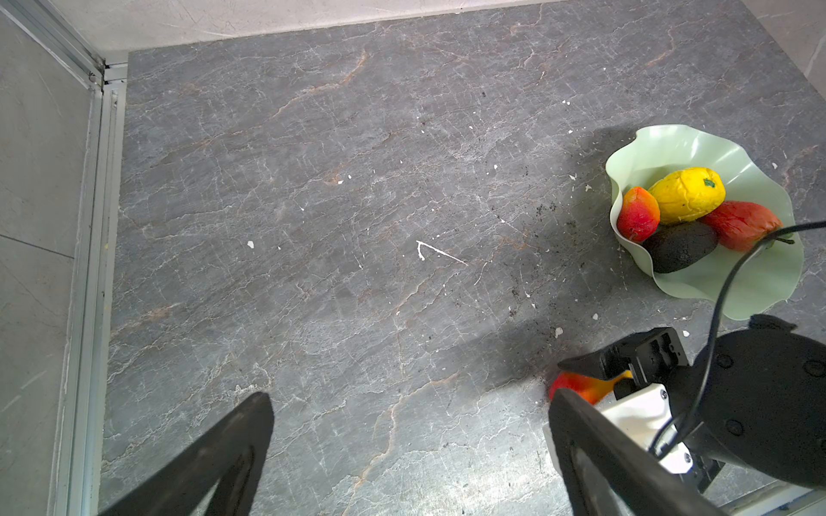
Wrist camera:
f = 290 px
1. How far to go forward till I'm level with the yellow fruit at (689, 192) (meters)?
approx. 0.269 meters
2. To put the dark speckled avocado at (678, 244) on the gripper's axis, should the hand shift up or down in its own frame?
down
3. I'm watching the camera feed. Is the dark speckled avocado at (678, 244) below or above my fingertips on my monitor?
above
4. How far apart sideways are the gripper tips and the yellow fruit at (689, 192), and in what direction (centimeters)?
33.5 centimeters to the right
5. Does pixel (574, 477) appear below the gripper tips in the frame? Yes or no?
yes
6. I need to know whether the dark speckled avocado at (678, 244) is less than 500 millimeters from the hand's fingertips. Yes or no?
yes
